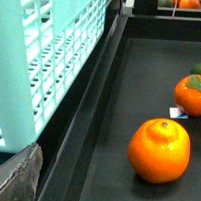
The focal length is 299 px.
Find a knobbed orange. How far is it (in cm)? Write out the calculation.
Position in the image: (158, 149)
Edge pixels: (137, 174), (184, 127)
Apparent size = √((184 - 137)² + (174 - 127)²) = 66 px
Actual size ≈ 9.8 cm
Depth = focal length · actual size / apparent size = 299 · 9.8 / 66 = 44.4 cm
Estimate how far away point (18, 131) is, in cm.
26.3
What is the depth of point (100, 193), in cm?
43.5
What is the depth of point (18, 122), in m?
0.257
